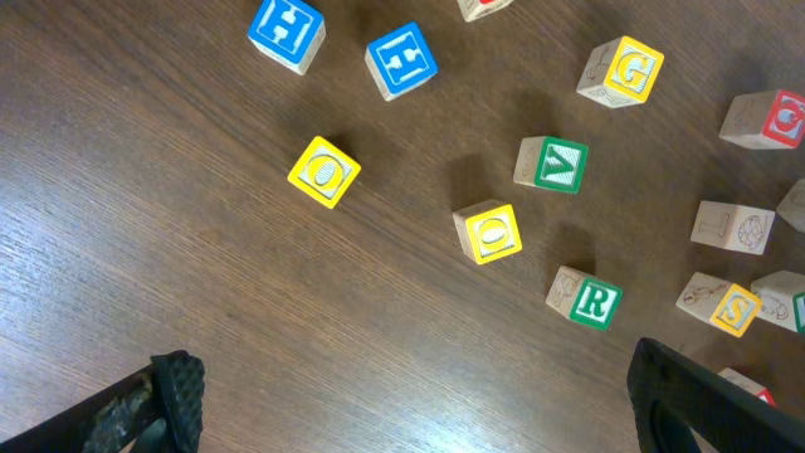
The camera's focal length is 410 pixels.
Going to the yellow block at (325, 170) after the wooden letter block at (764, 126), would the gripper head right or left? Answer in JSON.
Answer: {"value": "left"}
Turning the photo 90 degrees so its left edge becomes the bottom, would the yellow block at (325, 170) be below or above the gripper? Answer in JSON.
Answer: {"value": "below"}
